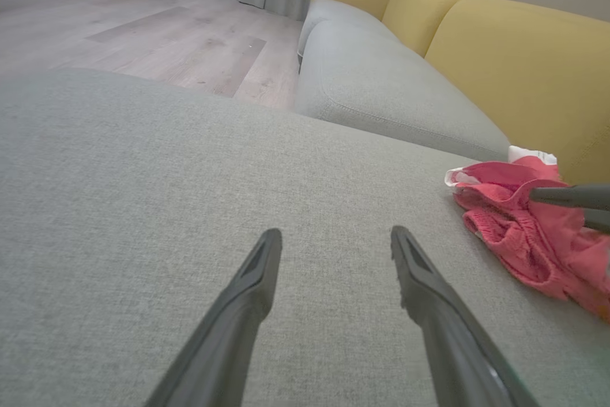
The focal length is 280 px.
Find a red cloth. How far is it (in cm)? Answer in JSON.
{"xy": [551, 251], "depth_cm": 23.0}
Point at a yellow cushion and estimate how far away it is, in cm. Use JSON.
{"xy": [577, 79], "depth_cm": 65.5}
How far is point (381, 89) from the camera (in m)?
0.66
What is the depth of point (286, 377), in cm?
14.5
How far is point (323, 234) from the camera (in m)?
0.22
